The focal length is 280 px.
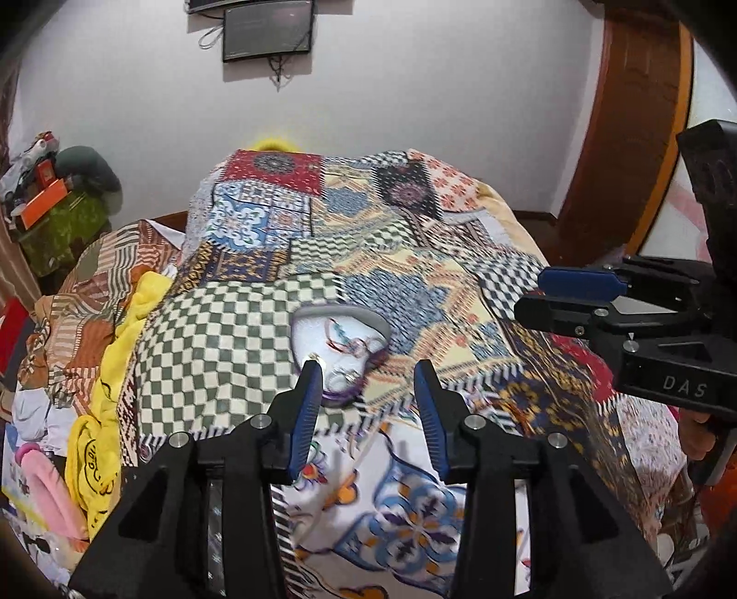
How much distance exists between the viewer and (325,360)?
9.94 inches

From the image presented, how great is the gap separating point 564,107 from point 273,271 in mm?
2127

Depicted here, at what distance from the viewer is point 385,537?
0.134 metres

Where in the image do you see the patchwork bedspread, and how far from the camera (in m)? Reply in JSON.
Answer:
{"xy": [239, 331], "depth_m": 0.275}

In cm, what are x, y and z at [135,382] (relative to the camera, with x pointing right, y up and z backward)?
(-27.1, -9.8, -23.3)

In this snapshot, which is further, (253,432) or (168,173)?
(168,173)

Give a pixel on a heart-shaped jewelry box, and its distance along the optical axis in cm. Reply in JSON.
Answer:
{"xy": [309, 331], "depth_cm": 27.1}

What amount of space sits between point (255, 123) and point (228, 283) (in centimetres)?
117.1

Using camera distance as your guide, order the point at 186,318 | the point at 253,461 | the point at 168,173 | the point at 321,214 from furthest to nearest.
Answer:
1. the point at 168,173
2. the point at 321,214
3. the point at 186,318
4. the point at 253,461

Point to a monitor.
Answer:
[266,30]

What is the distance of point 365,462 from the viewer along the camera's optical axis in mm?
193

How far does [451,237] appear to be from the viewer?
48.7cm

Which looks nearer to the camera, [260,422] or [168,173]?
[260,422]

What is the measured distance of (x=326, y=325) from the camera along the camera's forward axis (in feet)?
0.922

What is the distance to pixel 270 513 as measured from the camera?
0.165 ft

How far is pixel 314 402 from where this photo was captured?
10.4 cm

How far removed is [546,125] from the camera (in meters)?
1.365

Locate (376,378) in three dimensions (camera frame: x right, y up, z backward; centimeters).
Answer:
(0.7, -7.9, -26.8)

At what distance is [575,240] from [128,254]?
8.181 ft

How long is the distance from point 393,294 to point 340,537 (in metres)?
0.265
